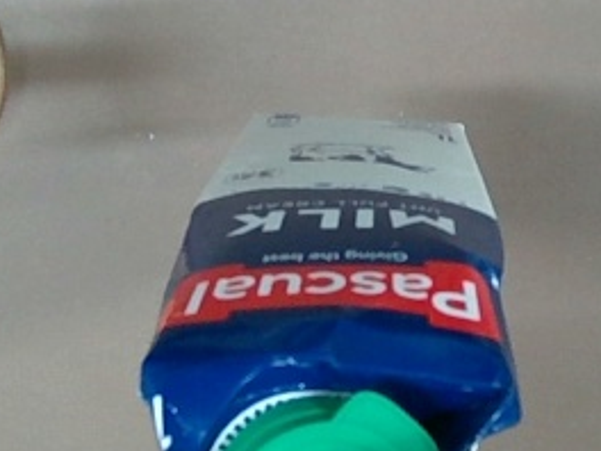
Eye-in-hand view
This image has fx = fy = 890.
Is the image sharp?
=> No, it's slightly blurry
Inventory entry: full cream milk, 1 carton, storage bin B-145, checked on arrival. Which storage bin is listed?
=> The listed storage bin is B-145.
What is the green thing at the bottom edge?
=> A carton's screw cap
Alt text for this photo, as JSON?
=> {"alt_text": "An upside-down view of a blue and white Pascual milk carton with a green cap on a plain greyish-beige surface."}
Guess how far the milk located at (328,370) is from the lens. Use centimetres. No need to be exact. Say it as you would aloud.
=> Thirteen centimetres
